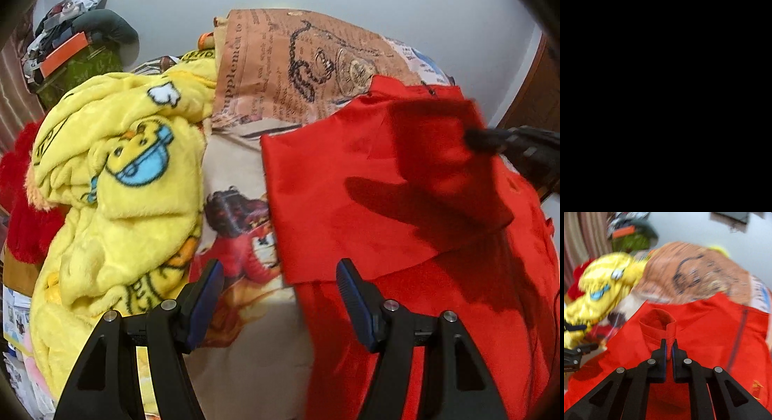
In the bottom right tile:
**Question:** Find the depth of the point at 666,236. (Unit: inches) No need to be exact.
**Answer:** 41 in.

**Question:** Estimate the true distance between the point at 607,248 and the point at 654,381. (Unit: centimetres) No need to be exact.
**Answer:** Roughly 169 cm.

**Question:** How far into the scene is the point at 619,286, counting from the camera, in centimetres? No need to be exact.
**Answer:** About 28 cm from the camera.

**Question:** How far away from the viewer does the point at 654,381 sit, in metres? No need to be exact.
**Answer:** 0.06 m or so.

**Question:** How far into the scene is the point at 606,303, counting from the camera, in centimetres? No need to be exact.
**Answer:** I'd say 25 cm.

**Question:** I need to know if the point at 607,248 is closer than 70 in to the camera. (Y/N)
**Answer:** Y

